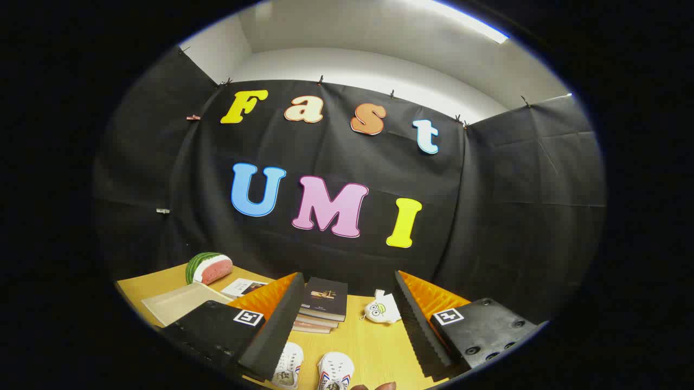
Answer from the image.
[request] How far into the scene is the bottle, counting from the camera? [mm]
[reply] There isn't a bottle in this view.
[request] Has the surface at column 340, row 126 got more than 600 millimeters of space between it and the camera? True or false?
[reply] True
[request] Point to the top book, then give the depth in mm.
[reply] column 325, row 298, 554 millimeters
